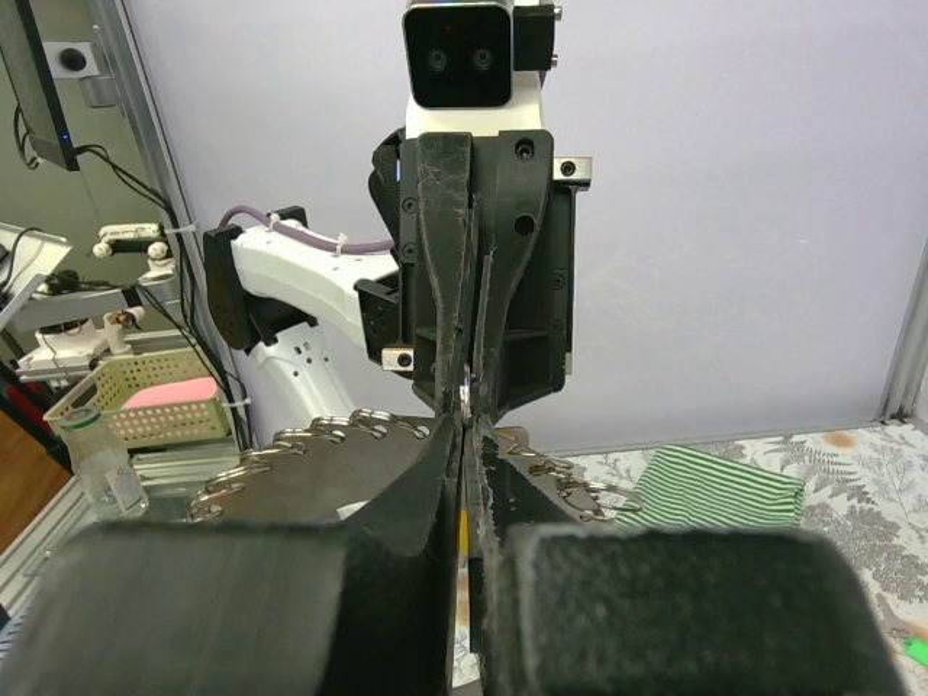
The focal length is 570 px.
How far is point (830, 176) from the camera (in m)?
0.736
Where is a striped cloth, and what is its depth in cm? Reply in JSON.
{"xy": [688, 486], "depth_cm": 73.8}
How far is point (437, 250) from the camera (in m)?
0.196
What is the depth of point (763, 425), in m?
0.911
